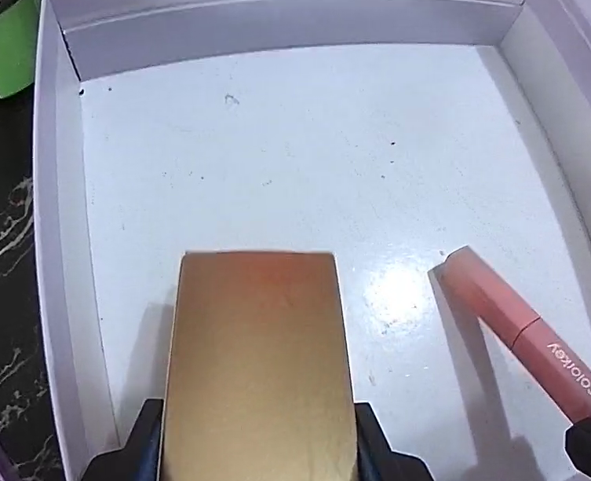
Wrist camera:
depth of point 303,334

4.6 in.

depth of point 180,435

3.8 in.

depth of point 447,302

6.9 in.

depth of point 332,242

7.0 in.

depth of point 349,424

4.1 in.

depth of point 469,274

6.5 in.

